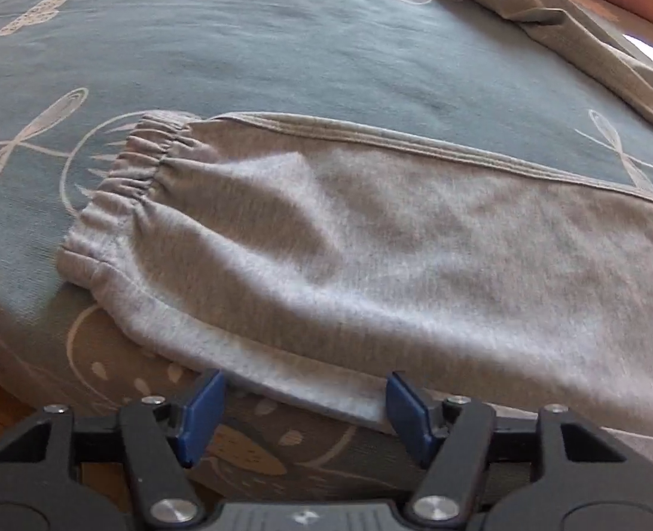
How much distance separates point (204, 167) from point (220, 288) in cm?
6.6

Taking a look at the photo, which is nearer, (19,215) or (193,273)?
(193,273)

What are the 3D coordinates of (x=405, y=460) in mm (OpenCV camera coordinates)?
(31, 75, 160)

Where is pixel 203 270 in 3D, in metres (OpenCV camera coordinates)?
(-0.052, 0.002, 0.185)

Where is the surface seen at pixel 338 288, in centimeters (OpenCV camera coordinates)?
(0.5, 1.0, 19.7)

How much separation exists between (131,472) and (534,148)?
11.93 inches

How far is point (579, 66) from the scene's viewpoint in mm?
397

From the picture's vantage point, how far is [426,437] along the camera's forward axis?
103 millimetres

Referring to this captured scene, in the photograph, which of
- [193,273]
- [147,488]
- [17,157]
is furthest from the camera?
[17,157]

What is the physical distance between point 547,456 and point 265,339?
0.401 ft

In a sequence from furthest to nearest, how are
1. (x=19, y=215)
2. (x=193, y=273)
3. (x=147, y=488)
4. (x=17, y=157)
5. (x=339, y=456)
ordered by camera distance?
1. (x=17, y=157)
2. (x=19, y=215)
3. (x=193, y=273)
4. (x=339, y=456)
5. (x=147, y=488)

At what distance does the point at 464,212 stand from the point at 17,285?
235mm

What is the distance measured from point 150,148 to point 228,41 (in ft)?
0.57

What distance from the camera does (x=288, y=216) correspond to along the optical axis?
0.688 ft

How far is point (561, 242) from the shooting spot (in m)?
0.23

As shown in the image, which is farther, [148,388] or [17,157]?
[17,157]

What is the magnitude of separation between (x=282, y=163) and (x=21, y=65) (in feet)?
0.99

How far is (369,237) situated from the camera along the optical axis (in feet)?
0.72

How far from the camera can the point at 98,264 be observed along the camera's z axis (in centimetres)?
17.6

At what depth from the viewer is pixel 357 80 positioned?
12.09 inches

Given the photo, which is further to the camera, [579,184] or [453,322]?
[579,184]

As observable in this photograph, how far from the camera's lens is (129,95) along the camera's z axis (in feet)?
0.92

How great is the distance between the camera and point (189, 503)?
0.201 feet
